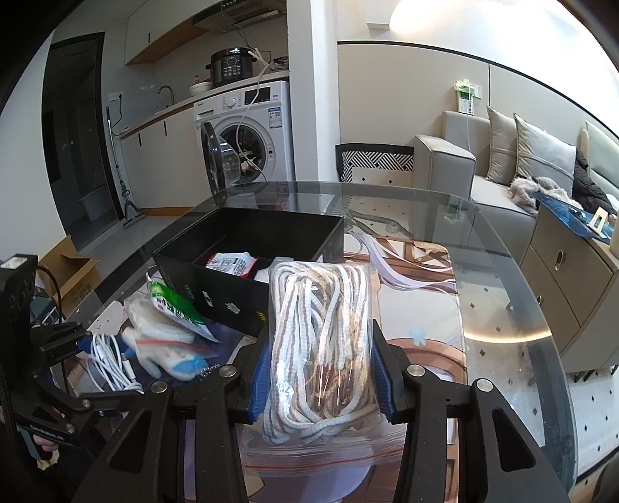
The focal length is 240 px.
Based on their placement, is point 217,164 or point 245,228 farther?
point 217,164

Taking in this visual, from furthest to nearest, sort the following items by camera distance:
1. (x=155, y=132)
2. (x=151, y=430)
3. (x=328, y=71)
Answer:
(x=155, y=132) > (x=328, y=71) > (x=151, y=430)

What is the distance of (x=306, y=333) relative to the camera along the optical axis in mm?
102

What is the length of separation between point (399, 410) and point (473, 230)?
418 mm

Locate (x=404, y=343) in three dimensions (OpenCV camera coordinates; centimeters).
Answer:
(7.4, 6.8, 19.6)

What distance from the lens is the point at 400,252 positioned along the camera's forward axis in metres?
0.315

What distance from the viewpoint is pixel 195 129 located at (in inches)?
42.97

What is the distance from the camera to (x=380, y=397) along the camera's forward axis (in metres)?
0.078

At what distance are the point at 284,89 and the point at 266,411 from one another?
125.0 cm

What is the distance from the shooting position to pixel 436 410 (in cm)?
5.7

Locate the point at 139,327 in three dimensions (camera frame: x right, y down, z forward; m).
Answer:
(-0.157, 0.051, 0.156)

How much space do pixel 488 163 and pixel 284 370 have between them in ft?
5.307

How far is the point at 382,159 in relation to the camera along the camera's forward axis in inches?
57.95

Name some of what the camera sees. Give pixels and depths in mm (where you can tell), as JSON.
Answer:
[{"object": "black box", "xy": [248, 252]}, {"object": "glass counter", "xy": [503, 294]}, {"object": "small red-and-white packet", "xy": [232, 265], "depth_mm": 261}]

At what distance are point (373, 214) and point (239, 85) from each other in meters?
1.152

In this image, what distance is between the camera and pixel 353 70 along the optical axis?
1150 mm

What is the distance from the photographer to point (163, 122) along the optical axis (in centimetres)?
120.0

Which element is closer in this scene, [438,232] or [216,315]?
[216,315]
